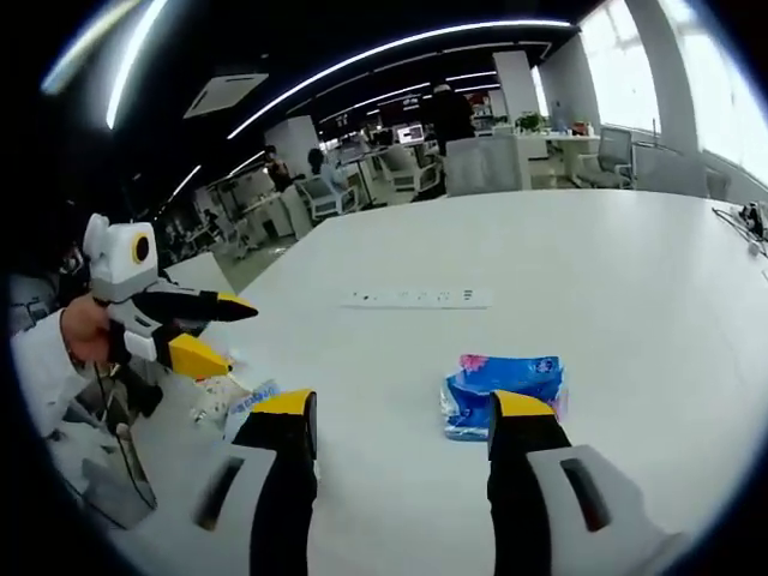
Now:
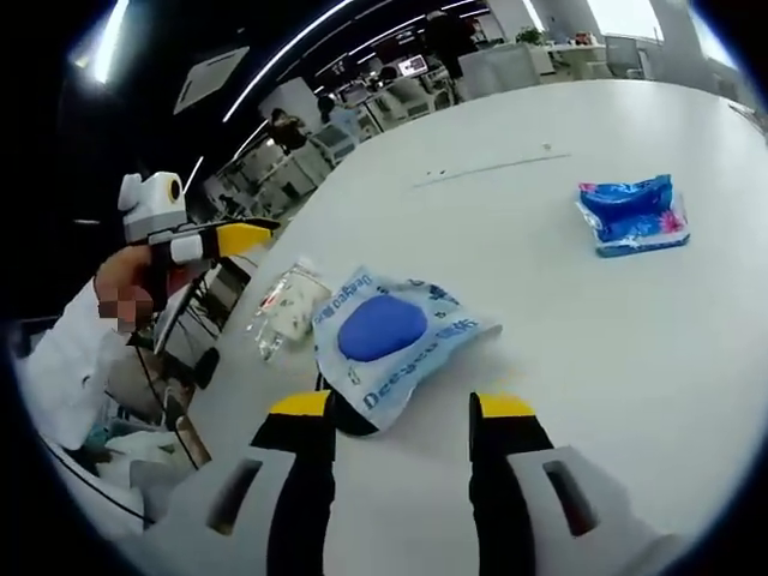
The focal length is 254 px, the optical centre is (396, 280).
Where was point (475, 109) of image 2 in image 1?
[435, 215]
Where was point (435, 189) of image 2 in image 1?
[353, 316]
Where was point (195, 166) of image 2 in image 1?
[189, 173]
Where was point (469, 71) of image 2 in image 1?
[453, 159]
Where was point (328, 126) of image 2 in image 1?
[316, 178]
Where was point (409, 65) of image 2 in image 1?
[408, 133]
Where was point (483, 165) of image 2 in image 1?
[402, 300]
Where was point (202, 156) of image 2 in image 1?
[199, 165]
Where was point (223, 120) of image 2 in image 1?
[228, 137]
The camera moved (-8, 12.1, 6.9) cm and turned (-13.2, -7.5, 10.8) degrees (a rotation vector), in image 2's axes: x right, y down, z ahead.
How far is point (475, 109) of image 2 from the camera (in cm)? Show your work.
Same point in image 1: (435, 215)
Lens distortion: too large to triangulate
Depth by eye ≈ 63.3 cm
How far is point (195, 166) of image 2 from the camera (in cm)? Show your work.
Same point in image 1: (189, 173)
Lens distortion: too large to triangulate
Depth by eye ≈ 379.7 cm
